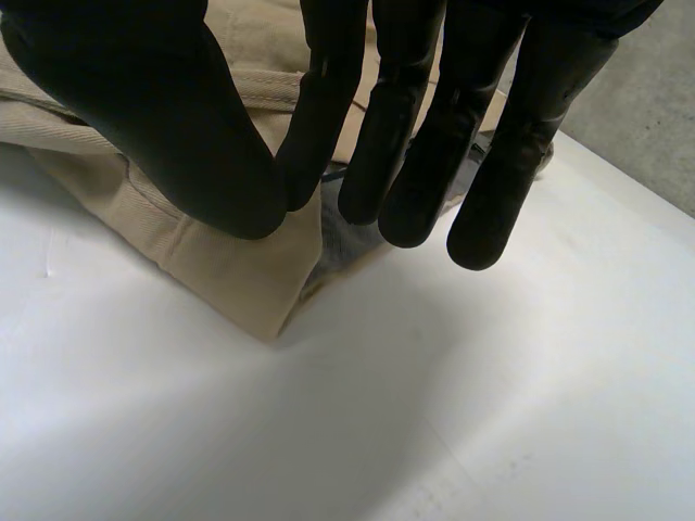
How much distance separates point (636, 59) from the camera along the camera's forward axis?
513 mm

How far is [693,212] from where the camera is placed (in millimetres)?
495

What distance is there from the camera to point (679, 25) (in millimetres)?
482

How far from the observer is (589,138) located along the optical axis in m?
0.565

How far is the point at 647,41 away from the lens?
504 mm

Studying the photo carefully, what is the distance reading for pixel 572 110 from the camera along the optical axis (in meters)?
0.575

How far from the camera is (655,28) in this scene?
19.56 inches

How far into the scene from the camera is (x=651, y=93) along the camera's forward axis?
0.509 metres
